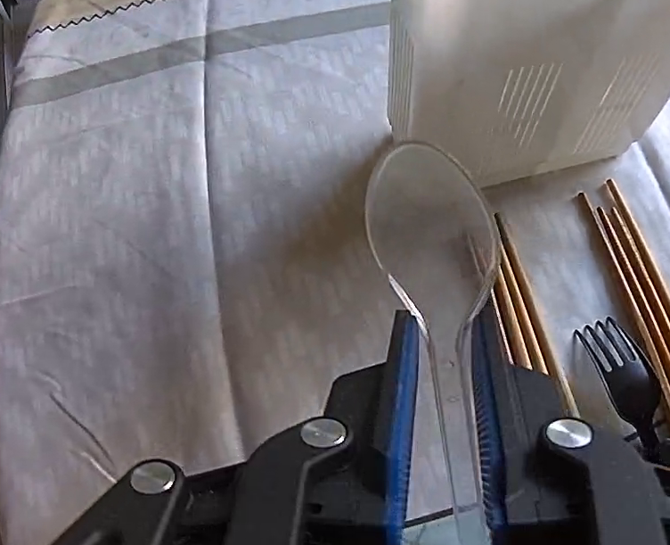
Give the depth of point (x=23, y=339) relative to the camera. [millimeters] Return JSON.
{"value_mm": 254}

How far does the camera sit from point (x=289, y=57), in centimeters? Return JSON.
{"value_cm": 31}

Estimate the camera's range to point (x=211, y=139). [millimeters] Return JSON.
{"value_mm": 292}

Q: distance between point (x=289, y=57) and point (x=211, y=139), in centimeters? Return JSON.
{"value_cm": 7}

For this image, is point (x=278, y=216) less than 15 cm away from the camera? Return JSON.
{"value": false}

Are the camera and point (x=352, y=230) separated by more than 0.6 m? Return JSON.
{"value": false}

